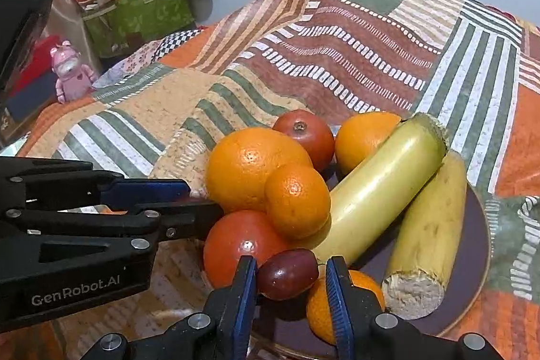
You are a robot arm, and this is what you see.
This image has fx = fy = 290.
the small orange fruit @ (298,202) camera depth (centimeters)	12.4
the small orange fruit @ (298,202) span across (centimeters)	2.9
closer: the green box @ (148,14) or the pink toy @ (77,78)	pink toy
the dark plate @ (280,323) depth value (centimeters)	13.9
